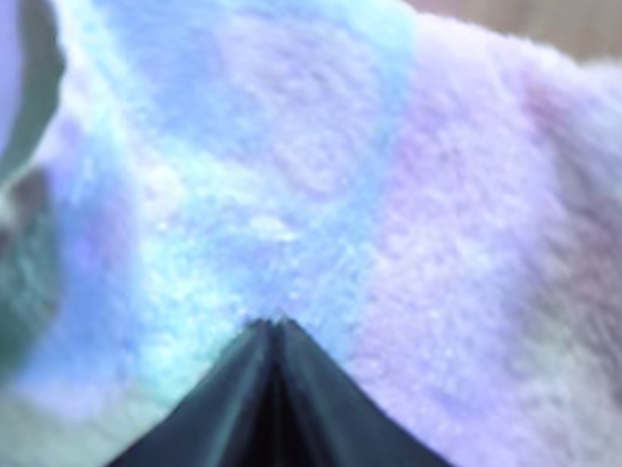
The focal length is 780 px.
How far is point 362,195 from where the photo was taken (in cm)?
14.8

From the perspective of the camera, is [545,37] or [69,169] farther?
[545,37]

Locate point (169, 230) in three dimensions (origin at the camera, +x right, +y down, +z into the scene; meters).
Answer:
(-0.025, -0.001, 0.134)

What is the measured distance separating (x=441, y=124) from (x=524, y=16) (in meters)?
0.04

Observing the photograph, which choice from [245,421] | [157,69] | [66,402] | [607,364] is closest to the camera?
[245,421]

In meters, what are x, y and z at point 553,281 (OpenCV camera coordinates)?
(0.048, 0.009, 0.161)

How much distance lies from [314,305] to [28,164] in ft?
0.18

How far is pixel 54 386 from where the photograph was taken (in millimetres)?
121

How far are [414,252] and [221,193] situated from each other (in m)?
0.04

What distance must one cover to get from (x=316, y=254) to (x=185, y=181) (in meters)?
0.03

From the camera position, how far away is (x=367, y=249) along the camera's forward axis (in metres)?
0.15

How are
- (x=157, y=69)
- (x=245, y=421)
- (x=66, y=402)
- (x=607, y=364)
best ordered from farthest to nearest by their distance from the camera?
1. (x=607, y=364)
2. (x=157, y=69)
3. (x=66, y=402)
4. (x=245, y=421)

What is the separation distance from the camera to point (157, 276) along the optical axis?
131 millimetres

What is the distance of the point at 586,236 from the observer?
0.17m

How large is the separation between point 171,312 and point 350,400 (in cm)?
3.9

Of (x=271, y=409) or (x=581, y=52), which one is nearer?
(x=271, y=409)

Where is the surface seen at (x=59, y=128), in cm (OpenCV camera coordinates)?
(-4.2, -1.7, 12.5)

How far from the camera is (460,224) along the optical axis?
15.5 centimetres

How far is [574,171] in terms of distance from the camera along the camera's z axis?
0.552 ft

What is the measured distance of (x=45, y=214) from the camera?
12.3 cm

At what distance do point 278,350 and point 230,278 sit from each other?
0.064 feet

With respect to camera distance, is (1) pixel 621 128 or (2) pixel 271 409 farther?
(1) pixel 621 128

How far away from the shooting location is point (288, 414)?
113 millimetres
